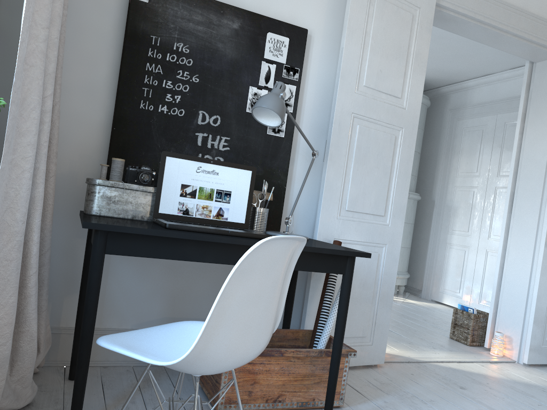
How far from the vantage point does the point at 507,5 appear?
3223 mm

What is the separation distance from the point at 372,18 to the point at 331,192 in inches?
40.5

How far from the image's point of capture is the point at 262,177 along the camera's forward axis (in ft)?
8.48

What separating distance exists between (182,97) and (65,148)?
0.61 metres

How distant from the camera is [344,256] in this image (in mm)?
2047

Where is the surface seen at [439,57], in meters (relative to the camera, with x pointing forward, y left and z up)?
(5.26, -1.85, 1.74)

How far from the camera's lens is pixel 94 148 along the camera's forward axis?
2.30 metres

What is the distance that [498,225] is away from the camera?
5.27 meters

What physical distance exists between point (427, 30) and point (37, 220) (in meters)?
2.49

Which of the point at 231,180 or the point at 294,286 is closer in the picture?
the point at 231,180

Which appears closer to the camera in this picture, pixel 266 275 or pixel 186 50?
pixel 266 275

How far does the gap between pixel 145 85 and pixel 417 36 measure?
167cm

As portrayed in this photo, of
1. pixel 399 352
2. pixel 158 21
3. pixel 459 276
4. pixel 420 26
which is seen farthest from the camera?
pixel 459 276

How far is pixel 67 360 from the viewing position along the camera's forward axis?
230 centimetres

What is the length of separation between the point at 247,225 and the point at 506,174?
4108 millimetres

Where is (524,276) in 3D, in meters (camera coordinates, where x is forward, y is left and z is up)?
(3.59, -1.90, -0.48)

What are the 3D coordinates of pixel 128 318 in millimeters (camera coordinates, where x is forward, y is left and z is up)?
(2413, 739, -537)

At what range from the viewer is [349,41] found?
261 centimetres

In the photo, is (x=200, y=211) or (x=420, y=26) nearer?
(x=200, y=211)

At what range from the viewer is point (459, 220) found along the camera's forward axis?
5.79 metres

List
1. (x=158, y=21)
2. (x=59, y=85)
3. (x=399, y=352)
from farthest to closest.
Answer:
(x=399, y=352) → (x=158, y=21) → (x=59, y=85)

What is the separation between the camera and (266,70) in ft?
8.39

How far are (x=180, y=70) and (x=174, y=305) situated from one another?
1209 millimetres
